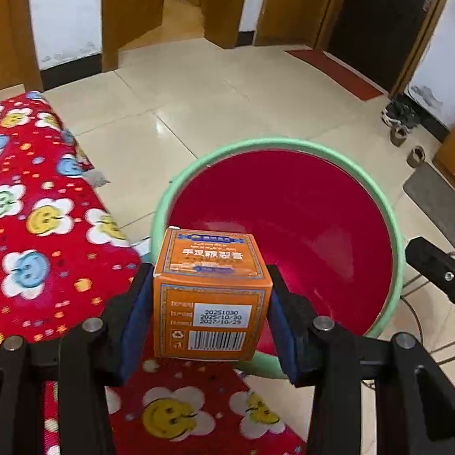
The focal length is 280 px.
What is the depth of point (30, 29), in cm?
93.0
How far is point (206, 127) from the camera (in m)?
1.189
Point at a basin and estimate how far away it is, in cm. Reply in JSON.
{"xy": [395, 234], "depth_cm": 24.0}
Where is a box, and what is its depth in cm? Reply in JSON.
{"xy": [211, 294], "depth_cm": 9.3}
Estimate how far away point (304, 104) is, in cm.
145.8
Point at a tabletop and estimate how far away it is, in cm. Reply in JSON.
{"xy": [41, 262], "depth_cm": 16.3}
